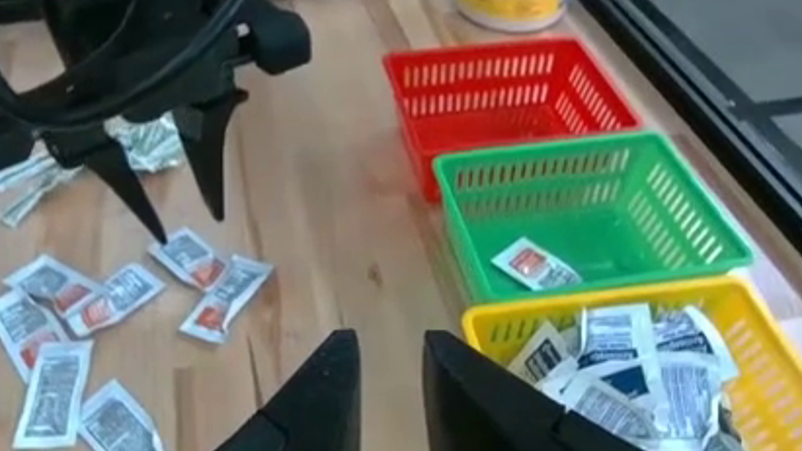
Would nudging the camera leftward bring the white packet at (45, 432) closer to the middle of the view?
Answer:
yes
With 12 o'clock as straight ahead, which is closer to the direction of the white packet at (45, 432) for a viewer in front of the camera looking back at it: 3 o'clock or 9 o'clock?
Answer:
3 o'clock
